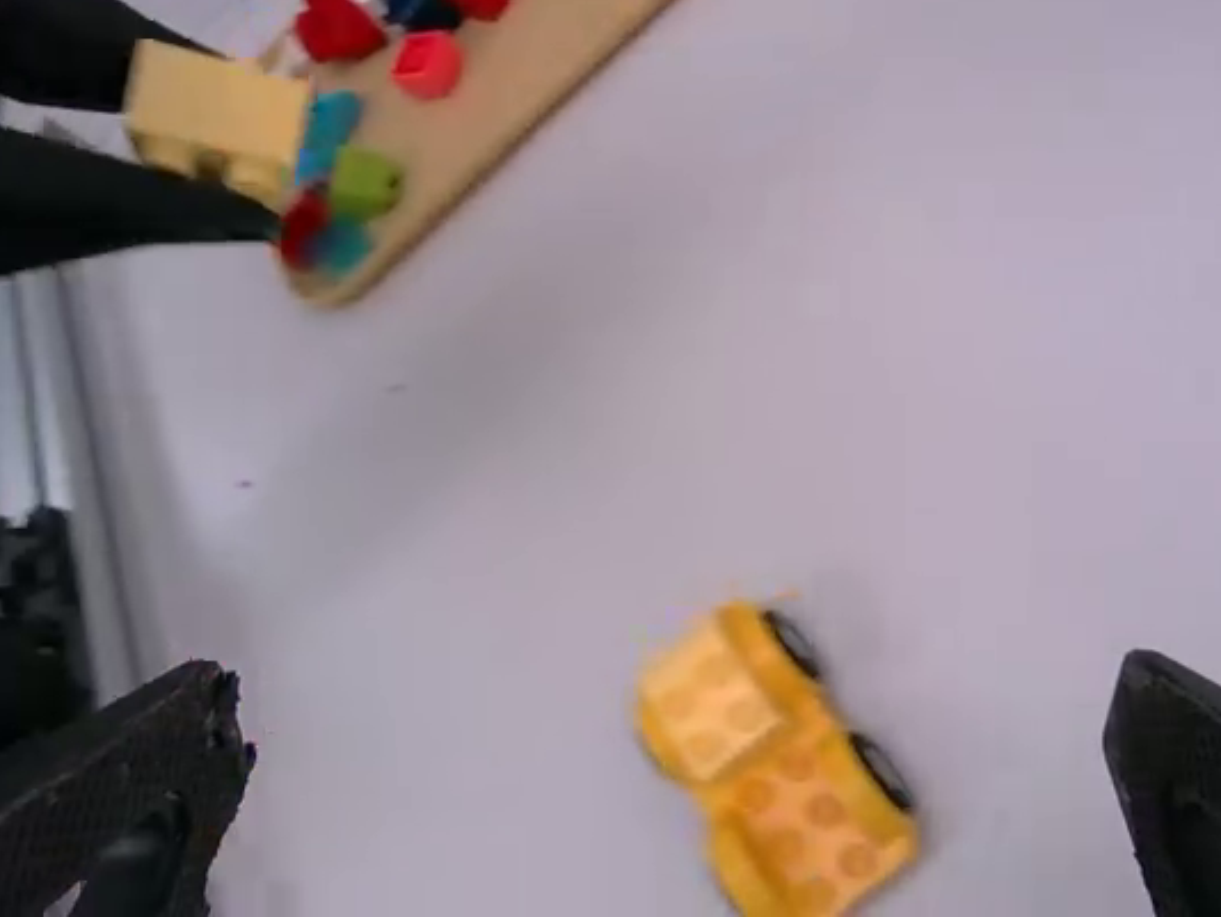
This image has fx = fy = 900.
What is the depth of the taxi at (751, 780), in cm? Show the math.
Real size ≈ 5.5 cm
Edge pixels: (700, 817), (840, 718)
Apparent size = √((840 - 700)² + (817 - 718)²) = 171 px
Distance = focal length · real size / apparent size = 900 · 5.5 / 171 = 28.9 cm
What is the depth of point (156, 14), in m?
0.699
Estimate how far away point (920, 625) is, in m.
0.296
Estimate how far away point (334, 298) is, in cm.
48.7
